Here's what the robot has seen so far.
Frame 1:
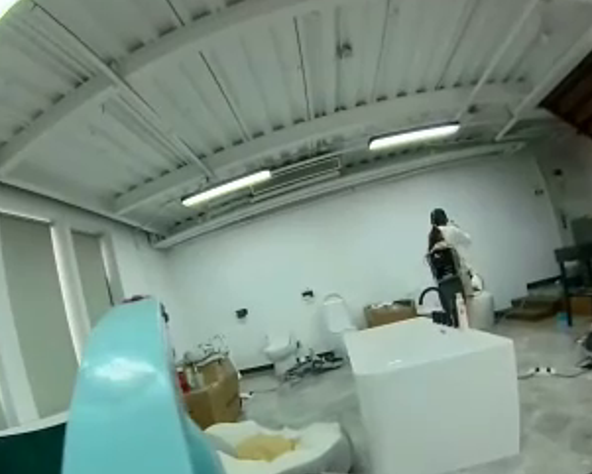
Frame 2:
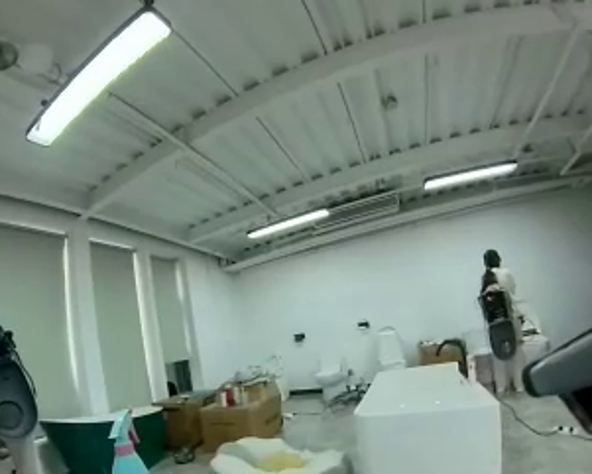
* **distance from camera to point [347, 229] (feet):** 16.2
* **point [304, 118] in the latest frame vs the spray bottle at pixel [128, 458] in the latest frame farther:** point [304, 118] in the latest frame
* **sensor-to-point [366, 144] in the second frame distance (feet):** 11.3
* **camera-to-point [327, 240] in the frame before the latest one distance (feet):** 15.9
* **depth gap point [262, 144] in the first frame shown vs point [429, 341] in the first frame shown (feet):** 6.4
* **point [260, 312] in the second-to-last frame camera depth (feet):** 15.4
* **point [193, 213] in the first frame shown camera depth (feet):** 15.9
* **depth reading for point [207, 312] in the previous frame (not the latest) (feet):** 15.4
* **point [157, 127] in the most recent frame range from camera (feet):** 7.1
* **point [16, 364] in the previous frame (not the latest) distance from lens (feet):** 5.3
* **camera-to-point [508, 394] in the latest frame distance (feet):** 9.4
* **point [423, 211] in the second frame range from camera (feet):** 15.3
